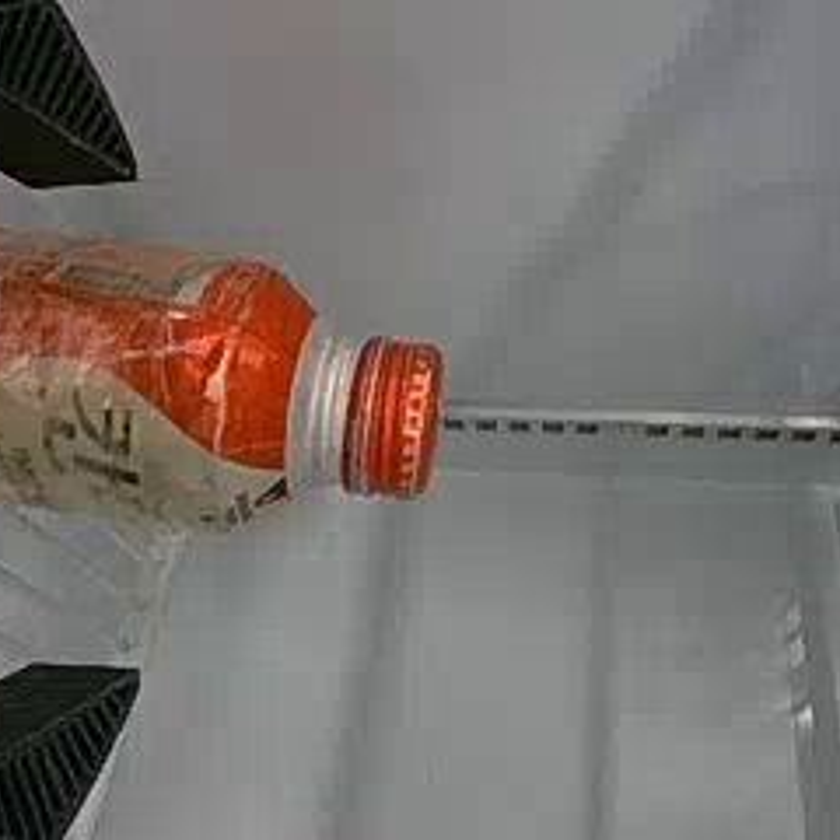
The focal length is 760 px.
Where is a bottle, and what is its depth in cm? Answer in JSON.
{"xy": [103, 376], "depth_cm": 15.3}
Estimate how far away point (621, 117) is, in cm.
19.6
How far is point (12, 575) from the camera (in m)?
0.272
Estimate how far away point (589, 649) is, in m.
0.303
